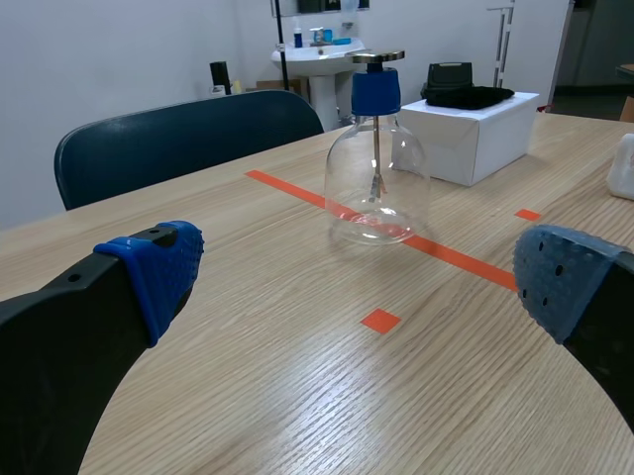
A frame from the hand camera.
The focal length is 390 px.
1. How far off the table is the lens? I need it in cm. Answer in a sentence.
The camera is at 19 cm.
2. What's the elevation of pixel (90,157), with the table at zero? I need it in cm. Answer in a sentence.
Its height is 3 cm.
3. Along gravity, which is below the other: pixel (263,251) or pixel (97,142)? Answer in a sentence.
Pixel (263,251) is lower.
